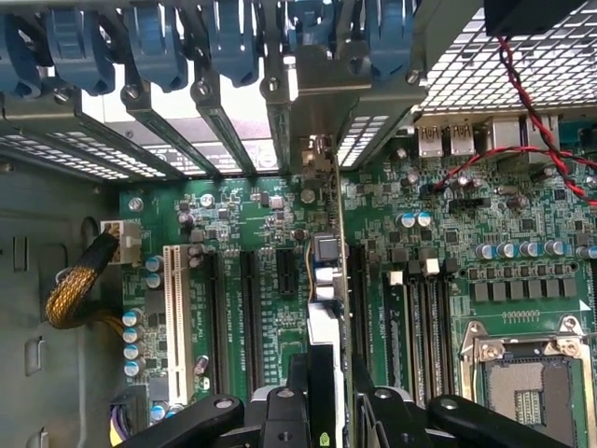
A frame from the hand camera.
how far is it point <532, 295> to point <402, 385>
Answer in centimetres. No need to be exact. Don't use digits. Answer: nine centimetres
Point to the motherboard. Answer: <242, 215>
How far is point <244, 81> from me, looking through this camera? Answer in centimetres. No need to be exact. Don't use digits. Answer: ten centimetres
